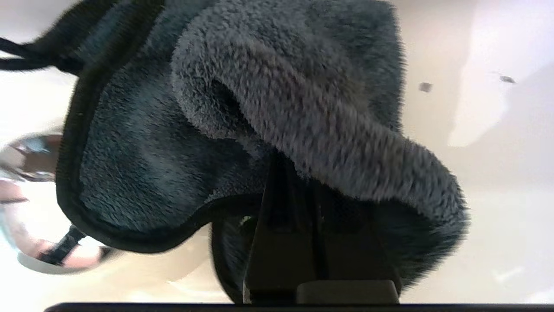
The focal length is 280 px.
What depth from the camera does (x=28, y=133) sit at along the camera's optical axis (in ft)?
0.45

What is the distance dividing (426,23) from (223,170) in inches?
4.31

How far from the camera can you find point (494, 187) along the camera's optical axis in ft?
0.41

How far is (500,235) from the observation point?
12.8 centimetres

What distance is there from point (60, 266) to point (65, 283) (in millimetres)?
11

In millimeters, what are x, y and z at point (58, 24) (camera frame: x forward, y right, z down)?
(120, -95, -59)

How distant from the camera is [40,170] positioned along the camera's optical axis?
0.14 metres

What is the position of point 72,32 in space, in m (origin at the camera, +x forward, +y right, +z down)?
(0.123, -0.091, -0.057)

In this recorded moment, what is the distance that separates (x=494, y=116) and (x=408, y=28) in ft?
0.18

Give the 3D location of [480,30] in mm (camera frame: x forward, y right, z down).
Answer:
(116, 85, -54)

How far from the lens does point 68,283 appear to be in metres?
0.15

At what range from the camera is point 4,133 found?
0.14 meters

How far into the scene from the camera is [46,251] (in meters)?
0.14

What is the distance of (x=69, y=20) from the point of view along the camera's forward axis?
12.0cm

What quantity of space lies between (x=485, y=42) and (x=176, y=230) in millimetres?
160

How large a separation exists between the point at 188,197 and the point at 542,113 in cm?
15.8

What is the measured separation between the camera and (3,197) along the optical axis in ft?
0.46

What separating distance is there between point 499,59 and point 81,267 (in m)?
0.23
